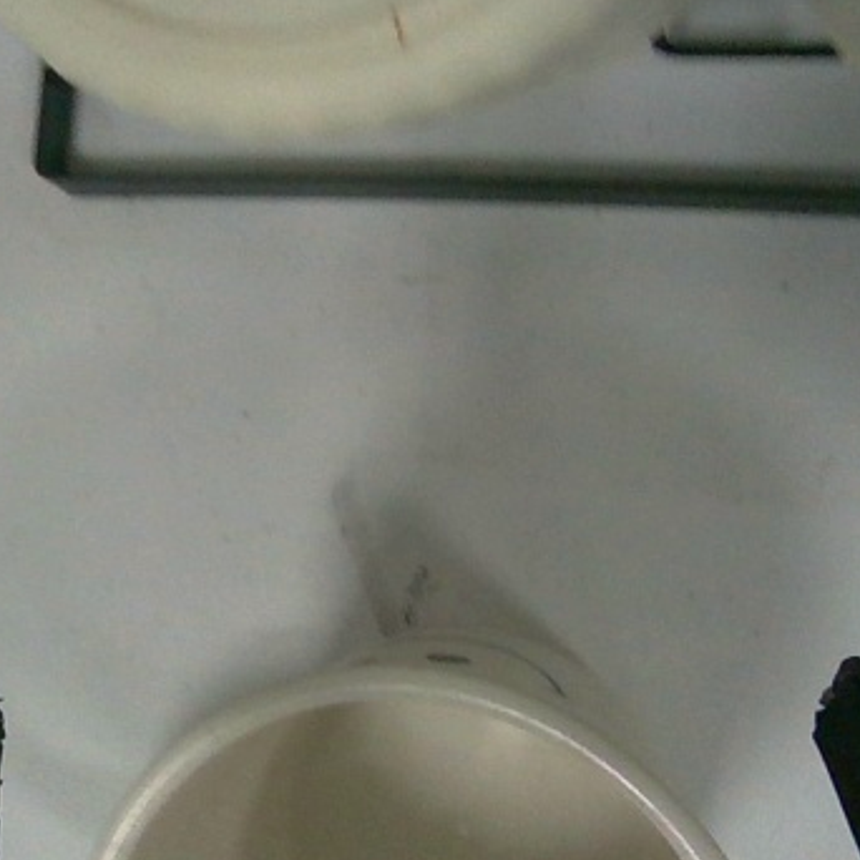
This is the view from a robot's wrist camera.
<question>Would you need to slide right to line up with the cup near (406, 858)?</question>
<answer>Yes.</answer>
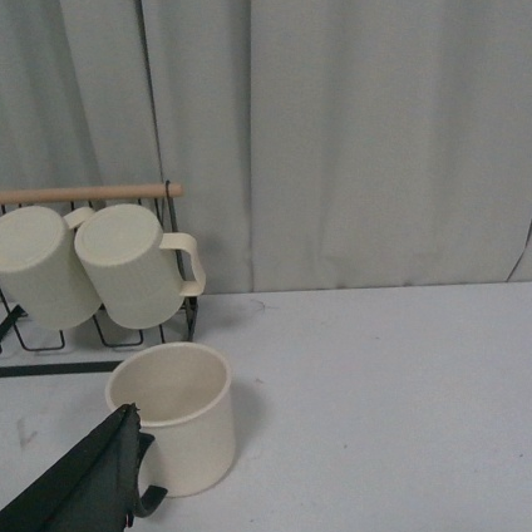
<question>Would you need to slide right to line up with the cup near (176, 383)?</question>
<answer>No.</answer>
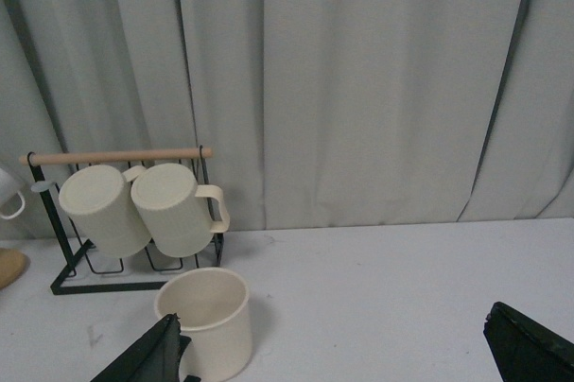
<question>Would you need to slide right to line up with the cup near (207, 298)?</question>
<answer>No.</answer>
